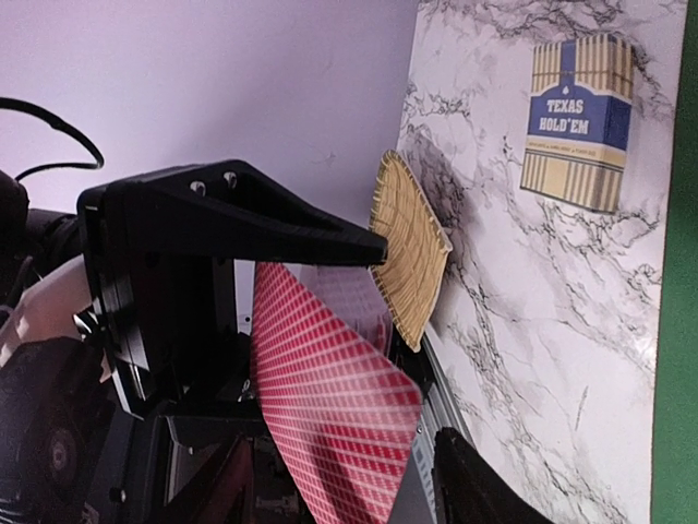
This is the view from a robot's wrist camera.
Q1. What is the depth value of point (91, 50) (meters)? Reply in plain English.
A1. The distance from the camera to point (91, 50) is 0.391 m.

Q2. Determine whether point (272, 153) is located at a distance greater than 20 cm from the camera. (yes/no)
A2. Yes.

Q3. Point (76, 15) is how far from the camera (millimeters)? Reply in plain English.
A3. Along the camera's viewing axis, point (76, 15) is 356 mm out.

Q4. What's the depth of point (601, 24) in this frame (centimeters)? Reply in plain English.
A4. The distance from the camera to point (601, 24) is 14.4 cm.

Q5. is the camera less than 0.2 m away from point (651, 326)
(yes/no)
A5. Yes.

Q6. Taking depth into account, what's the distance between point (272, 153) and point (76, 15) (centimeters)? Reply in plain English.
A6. Measured in 3D, the distance from point (272, 153) to point (76, 15) is 36.9 cm.

